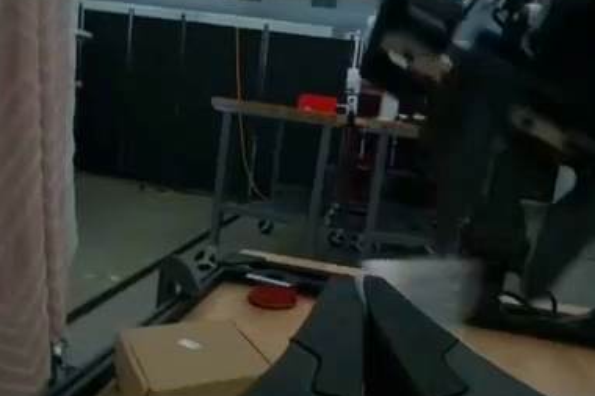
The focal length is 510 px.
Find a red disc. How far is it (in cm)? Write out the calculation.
Pixel: (268, 296)
Edge pixels: (248, 297), (296, 297)
Size in the image = 296 - 248 = 48 px
Real size ~ 6.3 cm
Depth = focal length * real size / size in the image = 510 * 6.3 / 48 = 66.9 cm
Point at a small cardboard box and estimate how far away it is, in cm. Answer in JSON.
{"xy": [188, 363], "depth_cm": 38.5}
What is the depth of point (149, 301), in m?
2.441
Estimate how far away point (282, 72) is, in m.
4.691
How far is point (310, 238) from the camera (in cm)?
309.9
